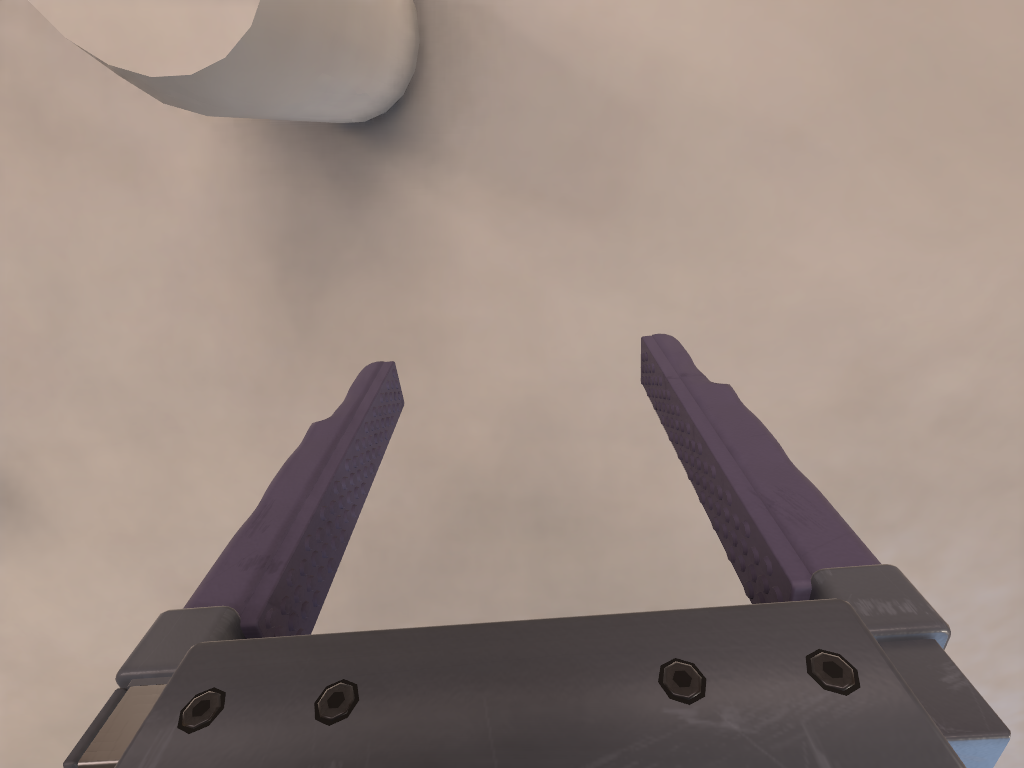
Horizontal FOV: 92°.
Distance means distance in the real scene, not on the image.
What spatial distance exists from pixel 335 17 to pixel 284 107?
2.9 cm

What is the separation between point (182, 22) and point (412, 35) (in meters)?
0.12

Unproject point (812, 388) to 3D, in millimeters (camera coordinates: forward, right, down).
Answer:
(287, 173, 3)

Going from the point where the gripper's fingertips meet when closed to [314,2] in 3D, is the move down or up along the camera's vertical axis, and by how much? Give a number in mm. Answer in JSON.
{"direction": "up", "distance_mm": 82}

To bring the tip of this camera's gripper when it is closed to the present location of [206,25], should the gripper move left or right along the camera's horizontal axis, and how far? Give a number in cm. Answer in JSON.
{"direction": "left", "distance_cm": 6.6}

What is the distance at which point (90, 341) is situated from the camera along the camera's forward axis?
276 mm

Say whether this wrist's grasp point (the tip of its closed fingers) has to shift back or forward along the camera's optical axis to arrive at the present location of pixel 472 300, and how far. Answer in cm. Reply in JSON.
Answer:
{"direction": "forward", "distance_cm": 9.6}

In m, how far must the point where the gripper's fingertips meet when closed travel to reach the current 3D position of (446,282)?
0.11

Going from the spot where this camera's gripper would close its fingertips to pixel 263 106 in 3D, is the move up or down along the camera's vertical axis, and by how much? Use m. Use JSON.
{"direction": "up", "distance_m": 0.067}

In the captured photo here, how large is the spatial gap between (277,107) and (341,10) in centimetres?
3.0

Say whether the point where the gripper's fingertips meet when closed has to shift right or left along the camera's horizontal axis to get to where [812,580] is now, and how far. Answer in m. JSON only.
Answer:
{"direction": "right", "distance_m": 0.042}

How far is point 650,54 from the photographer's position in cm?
21.5

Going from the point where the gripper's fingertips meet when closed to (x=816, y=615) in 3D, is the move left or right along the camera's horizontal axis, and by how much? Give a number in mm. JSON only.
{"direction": "right", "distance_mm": 32}

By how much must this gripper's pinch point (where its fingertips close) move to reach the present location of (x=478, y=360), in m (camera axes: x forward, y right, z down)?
(0.112, -0.021, -0.009)

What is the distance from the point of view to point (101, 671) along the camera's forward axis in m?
0.41

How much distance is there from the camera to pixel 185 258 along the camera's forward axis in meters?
0.26

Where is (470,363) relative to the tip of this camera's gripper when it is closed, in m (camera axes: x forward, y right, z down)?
(0.113, -0.026, -0.007)

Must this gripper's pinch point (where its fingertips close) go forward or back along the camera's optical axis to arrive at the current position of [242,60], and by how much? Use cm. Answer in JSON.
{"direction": "back", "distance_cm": 5.9}

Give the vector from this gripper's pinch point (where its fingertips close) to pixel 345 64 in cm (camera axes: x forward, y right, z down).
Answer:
(-2.6, -5.0, -8.6)

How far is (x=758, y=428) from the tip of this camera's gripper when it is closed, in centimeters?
8.0
